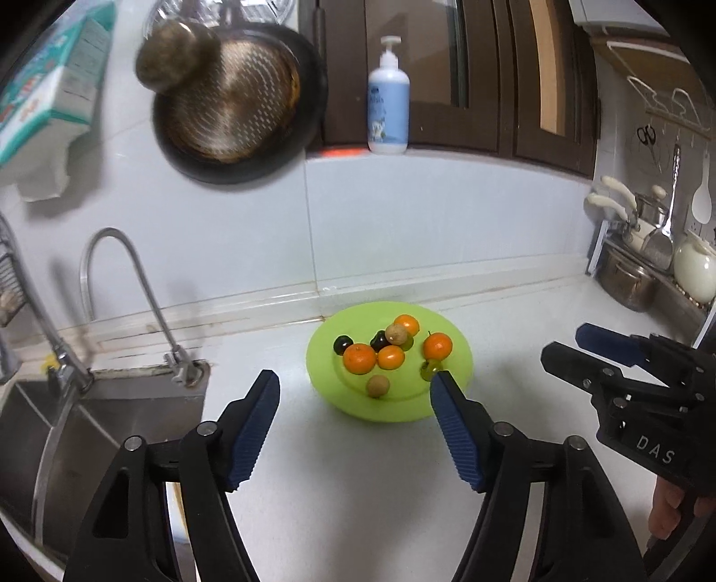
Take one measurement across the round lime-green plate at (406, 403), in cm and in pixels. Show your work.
Real span ≈ 21.6 cm
Edges: (306, 361), (472, 361)
Apparent span = 472 - 306 = 166 px
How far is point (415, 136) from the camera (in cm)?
38.5
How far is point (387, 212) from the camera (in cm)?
38.4
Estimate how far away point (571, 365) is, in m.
0.110
